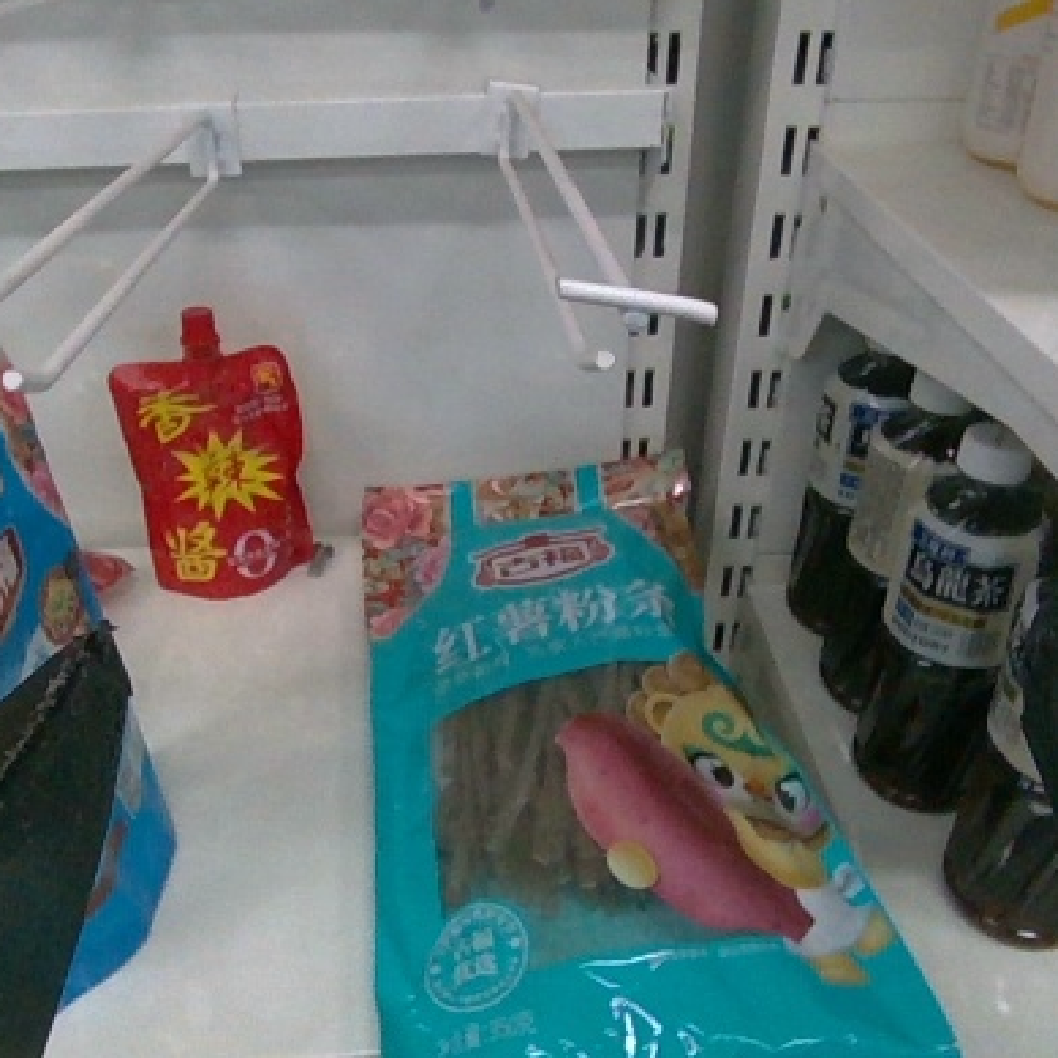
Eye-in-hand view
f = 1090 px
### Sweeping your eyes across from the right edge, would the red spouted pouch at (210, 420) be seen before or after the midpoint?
after

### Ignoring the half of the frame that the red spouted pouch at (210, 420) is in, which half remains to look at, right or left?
right

